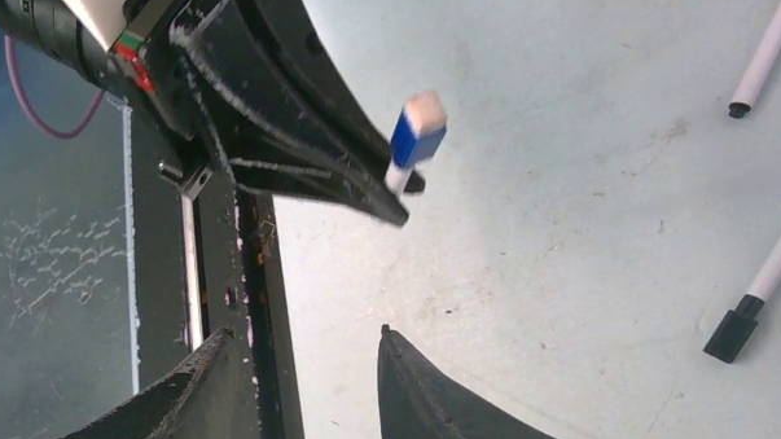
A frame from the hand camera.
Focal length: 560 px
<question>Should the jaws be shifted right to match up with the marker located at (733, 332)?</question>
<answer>Yes</answer>
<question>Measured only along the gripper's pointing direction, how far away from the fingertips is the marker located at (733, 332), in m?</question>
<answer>0.065m</answer>
